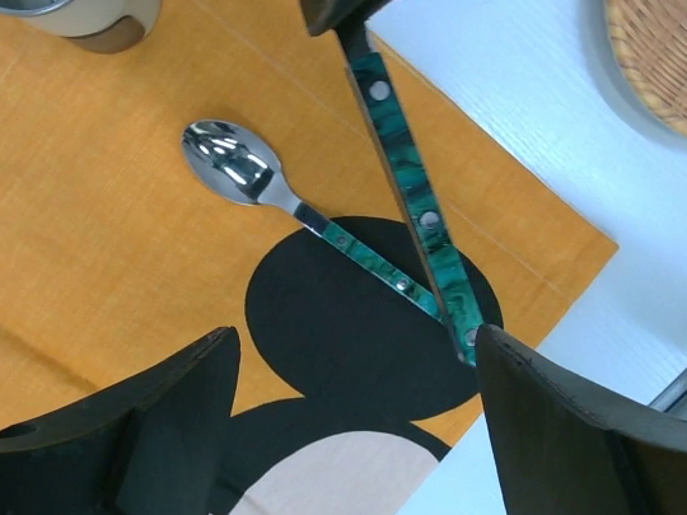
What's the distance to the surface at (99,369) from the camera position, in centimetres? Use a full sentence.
Measured from the camera, the surface at (99,369) is 32.3 cm away.

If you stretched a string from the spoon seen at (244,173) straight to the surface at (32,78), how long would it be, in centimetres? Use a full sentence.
The Euclidean distance from the spoon seen at (244,173) to the surface at (32,78) measures 14.3 cm.

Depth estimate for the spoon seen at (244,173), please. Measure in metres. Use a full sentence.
The spoon seen at (244,173) is at a depth of 0.293 m.

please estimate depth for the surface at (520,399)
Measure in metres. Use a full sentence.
In this image, the depth of the surface at (520,399) is roughly 0.106 m.

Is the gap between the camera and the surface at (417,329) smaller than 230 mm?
No.

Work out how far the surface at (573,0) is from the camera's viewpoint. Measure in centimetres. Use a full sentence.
The range from the camera to the surface at (573,0) is 29.5 cm.

